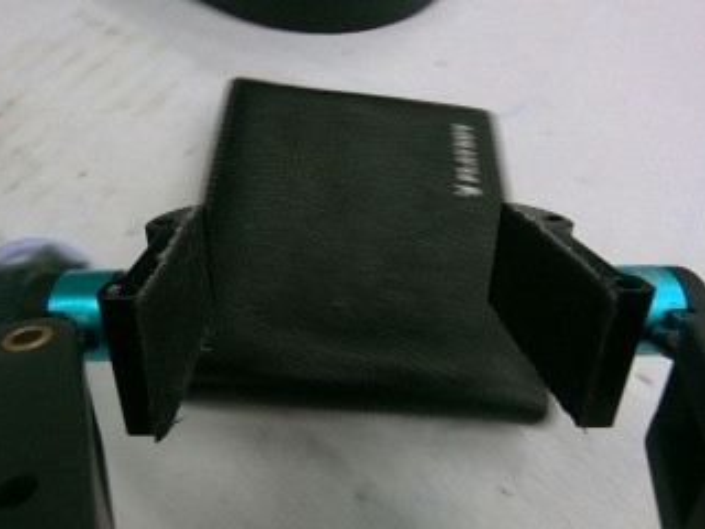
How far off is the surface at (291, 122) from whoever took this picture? Roughly 15.9 centimeters
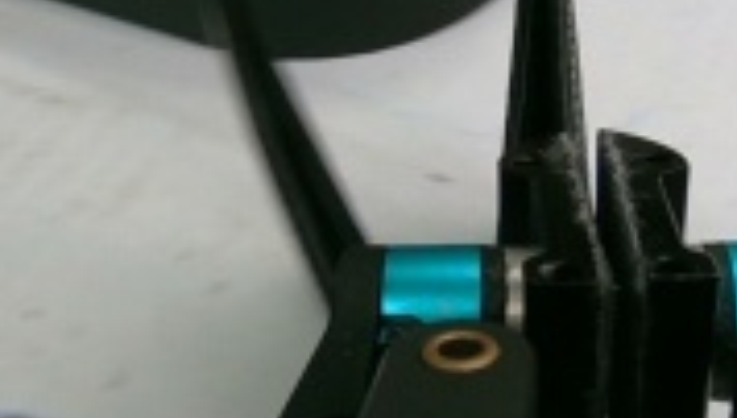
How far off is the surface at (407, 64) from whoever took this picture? Roughly 28.1 centimeters
